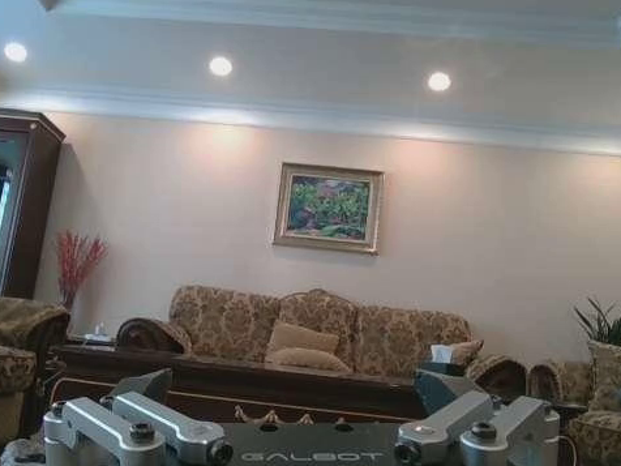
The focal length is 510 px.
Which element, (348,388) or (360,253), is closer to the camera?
(348,388)

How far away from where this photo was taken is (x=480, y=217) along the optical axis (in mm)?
4035

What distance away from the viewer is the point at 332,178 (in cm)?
406.7

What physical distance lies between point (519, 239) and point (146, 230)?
2.867m

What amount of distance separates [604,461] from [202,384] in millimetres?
1624

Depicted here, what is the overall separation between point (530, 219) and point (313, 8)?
2.248 meters

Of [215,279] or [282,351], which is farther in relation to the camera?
[215,279]

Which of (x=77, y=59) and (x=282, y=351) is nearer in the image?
(x=282, y=351)

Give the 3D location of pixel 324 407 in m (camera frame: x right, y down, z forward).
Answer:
(0.043, 0.559, 1.608)

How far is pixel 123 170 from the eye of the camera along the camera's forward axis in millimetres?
4049

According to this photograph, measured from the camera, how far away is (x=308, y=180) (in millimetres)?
4059

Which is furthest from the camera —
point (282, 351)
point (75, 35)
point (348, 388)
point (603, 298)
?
point (603, 298)

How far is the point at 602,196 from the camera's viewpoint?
4.107 m

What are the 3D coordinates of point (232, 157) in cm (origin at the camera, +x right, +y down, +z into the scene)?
(-62.6, -60.3, 410.4)

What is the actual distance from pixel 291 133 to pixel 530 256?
6.762 feet

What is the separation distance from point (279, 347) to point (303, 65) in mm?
1971

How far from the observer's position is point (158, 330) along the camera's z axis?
9.265 feet

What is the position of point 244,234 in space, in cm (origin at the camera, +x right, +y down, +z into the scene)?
(-51.4, 1.4, 395.3)

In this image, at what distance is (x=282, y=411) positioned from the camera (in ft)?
5.259

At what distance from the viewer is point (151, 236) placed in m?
3.922

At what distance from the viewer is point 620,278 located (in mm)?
3949

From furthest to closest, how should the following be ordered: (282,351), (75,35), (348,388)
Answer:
(75,35), (282,351), (348,388)

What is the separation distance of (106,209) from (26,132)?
795 millimetres
